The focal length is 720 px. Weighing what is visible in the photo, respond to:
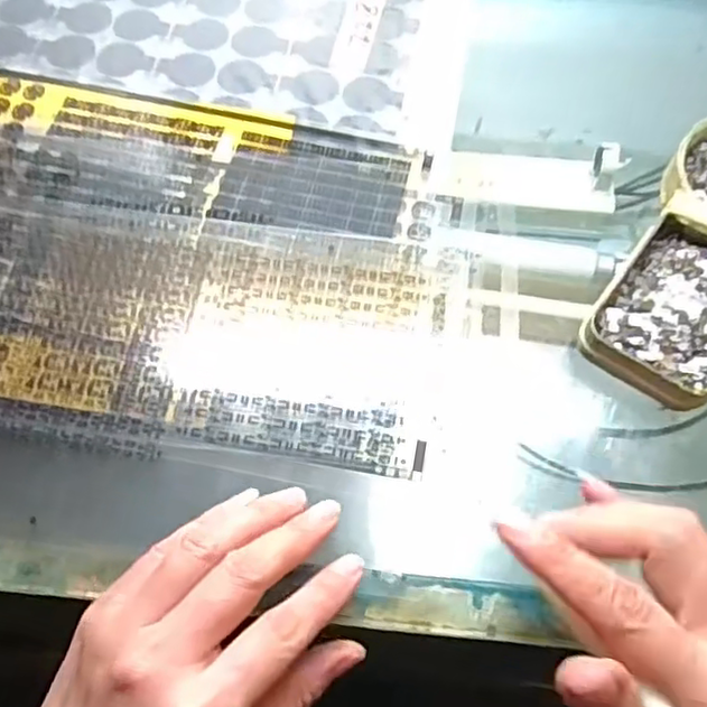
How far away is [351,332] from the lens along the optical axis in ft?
1.078

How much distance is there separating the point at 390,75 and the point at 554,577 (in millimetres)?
307

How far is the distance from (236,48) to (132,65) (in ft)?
0.199

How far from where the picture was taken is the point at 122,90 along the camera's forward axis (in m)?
0.411

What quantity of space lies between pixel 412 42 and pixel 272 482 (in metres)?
0.280

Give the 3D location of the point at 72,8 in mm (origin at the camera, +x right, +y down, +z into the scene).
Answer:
(-171, -206, 444)

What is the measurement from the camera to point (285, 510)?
0.273m

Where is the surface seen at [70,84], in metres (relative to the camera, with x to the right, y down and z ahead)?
(-0.160, -0.149, 0.409)

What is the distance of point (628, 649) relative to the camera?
20.8cm

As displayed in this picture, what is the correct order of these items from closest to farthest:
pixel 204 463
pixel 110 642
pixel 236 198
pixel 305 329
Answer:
1. pixel 110 642
2. pixel 204 463
3. pixel 305 329
4. pixel 236 198

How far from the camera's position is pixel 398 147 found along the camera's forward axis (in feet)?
1.289

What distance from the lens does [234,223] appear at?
14.21 inches

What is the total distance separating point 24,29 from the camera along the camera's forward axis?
1.417ft

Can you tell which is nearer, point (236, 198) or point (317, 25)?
point (236, 198)

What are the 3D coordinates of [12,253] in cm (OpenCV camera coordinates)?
(-16.8, -4.8, 35.0)

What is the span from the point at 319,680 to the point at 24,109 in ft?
1.103

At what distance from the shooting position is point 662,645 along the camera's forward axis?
20.7 cm

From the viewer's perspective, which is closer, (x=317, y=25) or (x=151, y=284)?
(x=151, y=284)

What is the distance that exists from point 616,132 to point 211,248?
1.457ft

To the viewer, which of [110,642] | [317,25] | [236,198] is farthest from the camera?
[317,25]

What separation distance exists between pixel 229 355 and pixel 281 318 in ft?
0.099

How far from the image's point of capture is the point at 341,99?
0.412 metres

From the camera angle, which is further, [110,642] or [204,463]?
[204,463]
